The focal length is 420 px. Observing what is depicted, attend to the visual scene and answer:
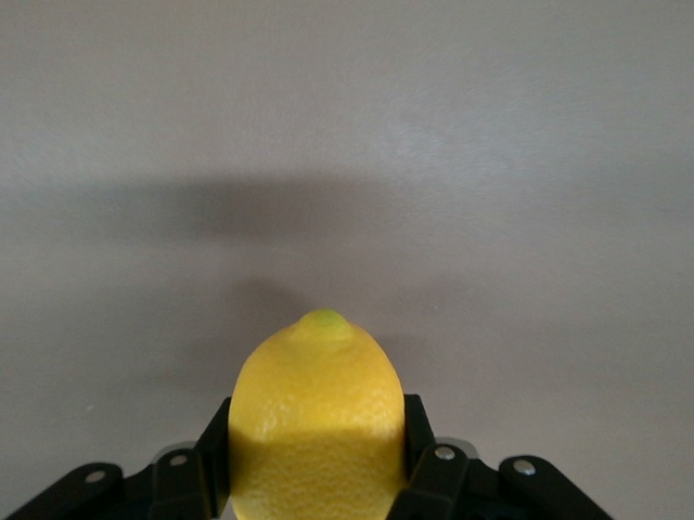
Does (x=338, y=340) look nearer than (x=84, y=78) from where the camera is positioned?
Yes

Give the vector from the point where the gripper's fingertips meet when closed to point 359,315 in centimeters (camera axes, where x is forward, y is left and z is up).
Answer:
(5.1, -1.6, 3.2)

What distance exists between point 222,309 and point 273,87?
112 millimetres

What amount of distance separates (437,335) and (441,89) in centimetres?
12.0

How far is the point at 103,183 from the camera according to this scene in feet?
0.67

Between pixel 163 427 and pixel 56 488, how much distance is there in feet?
0.45

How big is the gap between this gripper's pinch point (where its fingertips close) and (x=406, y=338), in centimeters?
7.0

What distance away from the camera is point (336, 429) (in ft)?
0.40

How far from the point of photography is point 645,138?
196mm

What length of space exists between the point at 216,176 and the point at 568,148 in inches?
6.64

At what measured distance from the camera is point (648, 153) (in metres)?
0.20

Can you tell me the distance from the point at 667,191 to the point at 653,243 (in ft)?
0.08

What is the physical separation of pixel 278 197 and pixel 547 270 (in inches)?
5.44

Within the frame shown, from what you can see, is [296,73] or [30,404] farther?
[30,404]

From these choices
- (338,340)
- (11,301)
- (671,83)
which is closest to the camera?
(338,340)

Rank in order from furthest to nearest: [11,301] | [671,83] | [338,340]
[11,301], [671,83], [338,340]

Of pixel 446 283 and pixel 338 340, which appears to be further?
pixel 446 283

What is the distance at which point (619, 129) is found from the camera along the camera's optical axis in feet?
0.64

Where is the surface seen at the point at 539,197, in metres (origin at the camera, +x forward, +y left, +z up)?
(0.202, -0.092, 0.031)

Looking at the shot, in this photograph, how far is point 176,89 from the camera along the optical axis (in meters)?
0.20

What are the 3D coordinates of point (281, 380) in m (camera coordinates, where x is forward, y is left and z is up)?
(0.128, 0.021, -0.036)

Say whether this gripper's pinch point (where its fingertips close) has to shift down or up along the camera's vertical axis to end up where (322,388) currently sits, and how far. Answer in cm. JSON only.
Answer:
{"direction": "up", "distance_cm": 2.2}

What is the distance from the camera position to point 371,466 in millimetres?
122

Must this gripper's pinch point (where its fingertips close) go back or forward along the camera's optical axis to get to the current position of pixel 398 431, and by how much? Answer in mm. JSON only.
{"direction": "back", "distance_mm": 35}

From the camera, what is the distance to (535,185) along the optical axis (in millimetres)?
201

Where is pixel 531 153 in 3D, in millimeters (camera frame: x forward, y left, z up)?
(198, -86, 52)

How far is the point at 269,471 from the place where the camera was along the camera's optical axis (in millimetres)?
120
